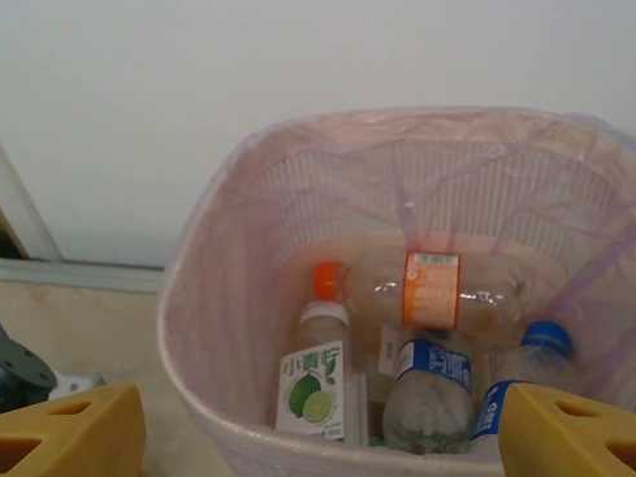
Prompt: Which would be the incorrect pick if the instruction was 'take the one on the left in this view', the lime-label bottle at column 315, row 382 or the orange-label bottle at column 432, row 291?
Response: the orange-label bottle

Prompt: If a vertical line swept across the image from right to left, which would it hit last: the orange-label bottle at column 432, row 291 or the lime-label bottle at column 315, row 382?
Response: the lime-label bottle

